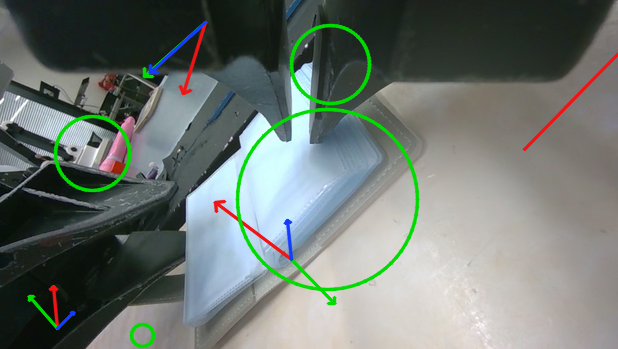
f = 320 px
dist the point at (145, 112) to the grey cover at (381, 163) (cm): 76.2
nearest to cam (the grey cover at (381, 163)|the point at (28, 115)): grey cover at (381, 163)
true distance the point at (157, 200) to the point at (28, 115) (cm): 527.3
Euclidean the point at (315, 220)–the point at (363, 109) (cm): 5.4
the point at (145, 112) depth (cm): 74.9
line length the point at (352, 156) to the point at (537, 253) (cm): 6.6
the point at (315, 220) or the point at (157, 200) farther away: point at (157, 200)
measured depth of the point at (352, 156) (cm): 12.3
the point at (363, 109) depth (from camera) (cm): 14.2
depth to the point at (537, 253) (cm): 7.5
